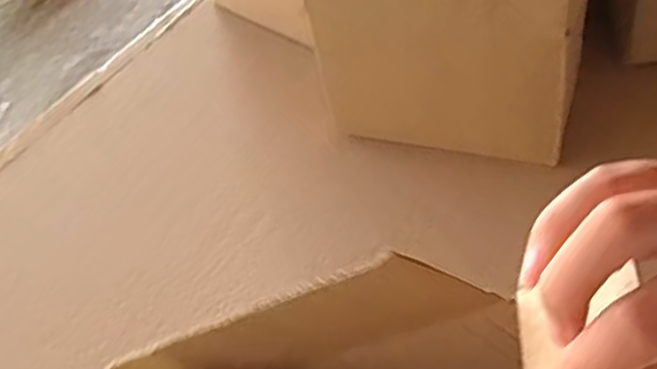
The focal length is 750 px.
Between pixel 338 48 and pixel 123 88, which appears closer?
pixel 338 48

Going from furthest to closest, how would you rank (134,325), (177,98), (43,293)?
(177,98) → (43,293) → (134,325)

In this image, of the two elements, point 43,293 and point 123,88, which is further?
point 123,88

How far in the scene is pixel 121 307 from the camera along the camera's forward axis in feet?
2.199

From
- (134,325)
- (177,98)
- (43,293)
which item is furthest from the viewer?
(177,98)

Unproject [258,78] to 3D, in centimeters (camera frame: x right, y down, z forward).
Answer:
(-7.2, -11.2, 80.9)

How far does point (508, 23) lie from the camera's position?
0.589 meters

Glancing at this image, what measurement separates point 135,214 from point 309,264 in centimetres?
20.3

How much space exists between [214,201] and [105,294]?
12.5 centimetres

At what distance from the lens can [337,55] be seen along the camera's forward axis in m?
0.673

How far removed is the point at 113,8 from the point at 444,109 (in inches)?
76.23

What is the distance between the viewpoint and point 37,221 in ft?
2.480

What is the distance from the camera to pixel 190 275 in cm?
66.0

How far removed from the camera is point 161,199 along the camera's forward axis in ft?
2.490

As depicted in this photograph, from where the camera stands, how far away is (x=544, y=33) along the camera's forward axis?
0.581 metres

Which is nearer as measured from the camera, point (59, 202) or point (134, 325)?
point (134, 325)

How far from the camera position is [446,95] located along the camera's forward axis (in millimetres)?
671

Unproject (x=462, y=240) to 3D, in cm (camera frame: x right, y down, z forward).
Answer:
(11.9, 4.9, 65.8)

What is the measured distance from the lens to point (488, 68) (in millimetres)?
631

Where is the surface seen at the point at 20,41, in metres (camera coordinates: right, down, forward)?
(-0.902, -0.427, 2.346)

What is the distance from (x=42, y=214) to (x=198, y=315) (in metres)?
0.219

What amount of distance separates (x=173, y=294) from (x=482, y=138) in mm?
309

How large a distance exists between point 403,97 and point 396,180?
0.079 meters
